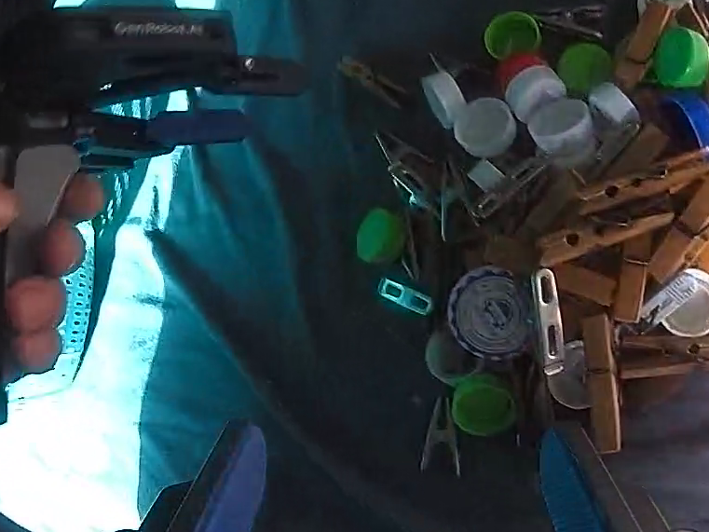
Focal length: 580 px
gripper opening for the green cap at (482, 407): 1.1 inches
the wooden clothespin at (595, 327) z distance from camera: 8.7 inches
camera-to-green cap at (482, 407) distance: 9.8 inches
